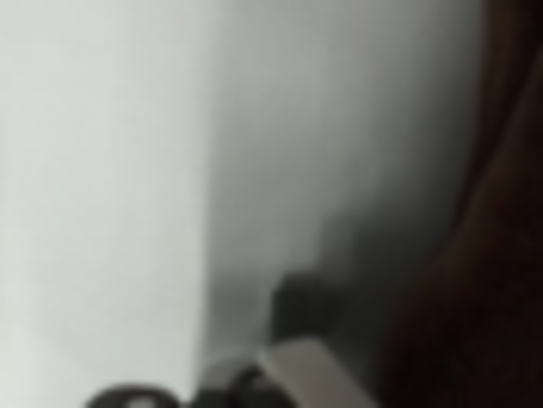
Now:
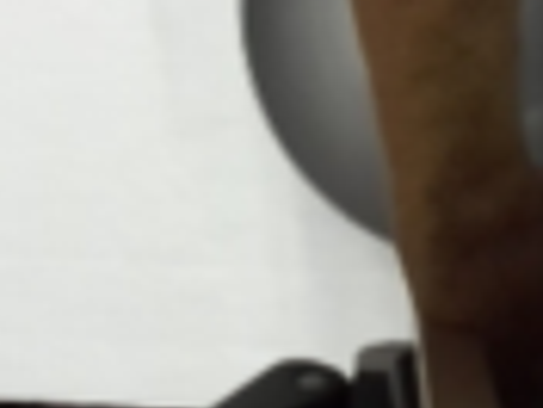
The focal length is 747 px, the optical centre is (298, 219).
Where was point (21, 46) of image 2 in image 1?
out of view
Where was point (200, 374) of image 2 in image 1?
out of view
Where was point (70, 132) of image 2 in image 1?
out of view
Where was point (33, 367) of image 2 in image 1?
out of view
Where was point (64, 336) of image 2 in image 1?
out of view
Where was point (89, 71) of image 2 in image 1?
out of view
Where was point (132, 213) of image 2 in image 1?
out of view
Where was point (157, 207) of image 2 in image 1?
out of view
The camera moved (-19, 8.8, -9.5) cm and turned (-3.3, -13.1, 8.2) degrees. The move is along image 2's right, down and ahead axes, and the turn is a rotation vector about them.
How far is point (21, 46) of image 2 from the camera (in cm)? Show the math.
In image 1: out of view, so can't triangulate
Depth by eye ≈ 35.0 cm
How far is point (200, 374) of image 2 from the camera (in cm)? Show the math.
In image 1: out of view, so can't triangulate
Depth by eye ≈ 39.3 cm
